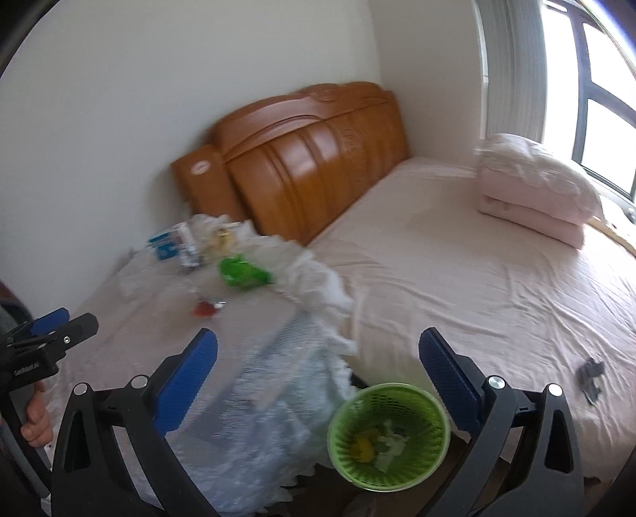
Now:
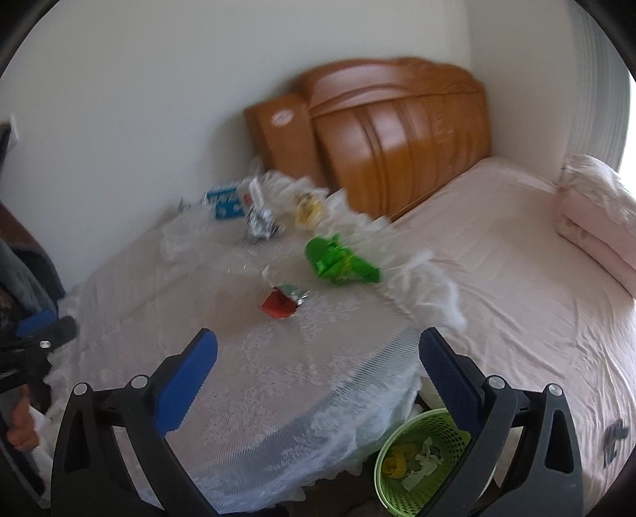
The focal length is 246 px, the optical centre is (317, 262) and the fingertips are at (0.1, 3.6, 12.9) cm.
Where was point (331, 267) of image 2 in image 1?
[236, 277]
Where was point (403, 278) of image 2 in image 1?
[290, 276]
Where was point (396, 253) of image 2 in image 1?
[286, 259]
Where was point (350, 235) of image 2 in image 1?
[253, 252]
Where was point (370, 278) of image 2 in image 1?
[267, 280]
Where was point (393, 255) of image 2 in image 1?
[284, 260]
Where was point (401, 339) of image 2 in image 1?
[293, 320]
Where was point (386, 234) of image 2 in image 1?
[281, 247]
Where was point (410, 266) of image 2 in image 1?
[294, 266]
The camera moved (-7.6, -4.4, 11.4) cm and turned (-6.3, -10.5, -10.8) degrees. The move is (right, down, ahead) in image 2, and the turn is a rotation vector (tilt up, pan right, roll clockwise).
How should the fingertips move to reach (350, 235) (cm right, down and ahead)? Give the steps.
Match in image 1: (253, 252)
Lens distortion: small
Without the rotation = (253, 252) rotated by (6.3, 10.5, 10.8) degrees = (304, 218)
Parallax in x = 304 - 350 = -46 px
Pixels from centre = 304 - 317 = -13 px
Depth = (focal length * move right - pixels from centre * move ahead) / parallax = (246 * (-7.6) - (-13) * 11.4) / (-46) = (-1869.6 - (-148.2)) / (-46) = -1721.4 / (-46) = 37.4 cm
Right of the camera = (x - centre x) * depth / focal length = (350 - 317) * 37.4 / 246 = 5.0 cm
Down from the camera = (y - centre y) * depth / focal length = (235 - 262) * 37.4 / 246 = -4.1 cm
From the fingertips = (right, down, depth) - fingertips = (5.0, -4.1, 37.4) - (0.1, 3.6, 12.9) = (4.9, -7.7, 24.5) cm
Between the fingers? no
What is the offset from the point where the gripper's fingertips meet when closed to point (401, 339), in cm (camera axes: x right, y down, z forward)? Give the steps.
Match in image 1: (293, 320)
Lens distortion: too large to triangulate
Depth ~ 25.4 cm
Right of the camera ~ 9.4 cm
Down from the camera ~ 8.7 cm
From the fingertips = (right, down, depth) - fingertips = (9.4, 8.7, 25.4) - (0.1, 3.6, 12.9) = (9.3, 5.1, 12.5) cm
Between the fingers? no
